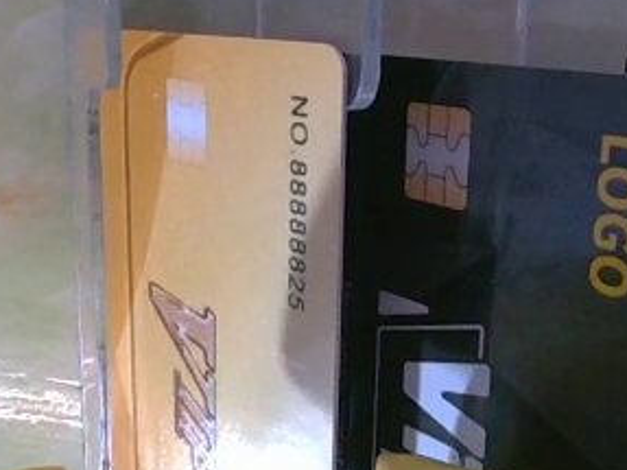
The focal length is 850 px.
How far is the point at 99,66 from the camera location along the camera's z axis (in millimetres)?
129

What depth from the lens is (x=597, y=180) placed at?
0.260 feet

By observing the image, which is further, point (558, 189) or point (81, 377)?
point (81, 377)

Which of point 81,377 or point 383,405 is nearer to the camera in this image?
point 383,405

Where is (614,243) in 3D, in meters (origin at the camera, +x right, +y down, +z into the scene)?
(0.027, 0.001, 0.080)

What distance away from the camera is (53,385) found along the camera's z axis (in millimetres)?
142

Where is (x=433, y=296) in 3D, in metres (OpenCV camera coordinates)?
(0.013, 0.006, 0.094)

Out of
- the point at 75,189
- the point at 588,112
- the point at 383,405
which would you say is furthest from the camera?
the point at 75,189

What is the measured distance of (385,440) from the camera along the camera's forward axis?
0.103 meters

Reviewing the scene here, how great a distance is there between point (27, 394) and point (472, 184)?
0.089 m

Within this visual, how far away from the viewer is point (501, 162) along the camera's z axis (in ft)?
0.281

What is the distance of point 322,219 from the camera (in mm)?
88

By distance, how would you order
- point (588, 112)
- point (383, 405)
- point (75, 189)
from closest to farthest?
point (588, 112) < point (383, 405) < point (75, 189)

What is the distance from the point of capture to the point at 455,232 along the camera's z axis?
9.1cm

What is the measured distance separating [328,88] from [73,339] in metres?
0.077

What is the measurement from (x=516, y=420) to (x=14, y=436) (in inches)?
3.52

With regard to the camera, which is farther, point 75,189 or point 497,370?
point 75,189

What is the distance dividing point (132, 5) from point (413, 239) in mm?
61

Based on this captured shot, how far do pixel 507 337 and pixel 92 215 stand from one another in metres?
0.073

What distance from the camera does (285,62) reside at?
8.8 centimetres

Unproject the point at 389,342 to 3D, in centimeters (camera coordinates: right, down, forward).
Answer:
(0.8, 1.2, 10.0)

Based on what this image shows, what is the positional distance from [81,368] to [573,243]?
8.9cm

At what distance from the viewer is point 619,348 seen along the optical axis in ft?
0.268
